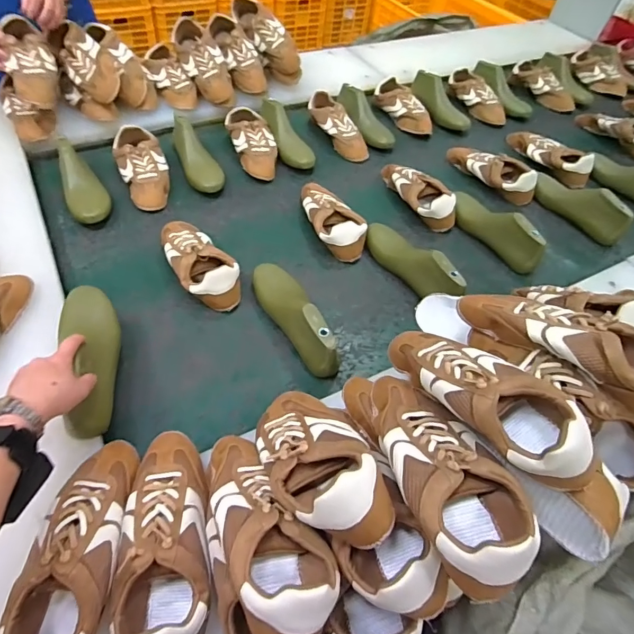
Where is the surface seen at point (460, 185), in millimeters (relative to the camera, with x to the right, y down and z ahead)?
(356, -330, 1085)

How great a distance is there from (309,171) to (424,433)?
2.543 feet

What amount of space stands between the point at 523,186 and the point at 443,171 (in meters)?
0.198

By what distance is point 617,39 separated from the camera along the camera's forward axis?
5.537 ft

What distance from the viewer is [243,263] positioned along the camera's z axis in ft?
2.820

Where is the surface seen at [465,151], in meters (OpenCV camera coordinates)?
(0.377, -0.424, 1.111)

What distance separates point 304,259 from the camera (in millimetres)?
859

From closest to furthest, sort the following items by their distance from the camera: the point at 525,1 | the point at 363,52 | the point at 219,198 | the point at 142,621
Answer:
the point at 142,621 → the point at 219,198 → the point at 363,52 → the point at 525,1

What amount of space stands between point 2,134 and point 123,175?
0.298 metres

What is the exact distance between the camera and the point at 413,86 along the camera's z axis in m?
1.292

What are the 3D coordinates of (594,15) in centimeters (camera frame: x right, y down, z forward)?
(105.6, -115.5, 168.4)

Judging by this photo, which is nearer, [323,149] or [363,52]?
[323,149]

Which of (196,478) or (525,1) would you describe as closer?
(196,478)

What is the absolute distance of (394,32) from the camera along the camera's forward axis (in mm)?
1753

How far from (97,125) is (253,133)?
0.371 meters

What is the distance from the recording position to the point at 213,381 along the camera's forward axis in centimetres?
67.0

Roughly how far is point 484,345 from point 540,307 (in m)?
0.076

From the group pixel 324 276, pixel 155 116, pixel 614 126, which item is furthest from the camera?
pixel 614 126

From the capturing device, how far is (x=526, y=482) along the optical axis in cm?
45.9

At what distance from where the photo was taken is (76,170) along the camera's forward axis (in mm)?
872

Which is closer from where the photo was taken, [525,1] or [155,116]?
[155,116]

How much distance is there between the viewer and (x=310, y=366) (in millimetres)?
680

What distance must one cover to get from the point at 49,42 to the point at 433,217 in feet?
3.218
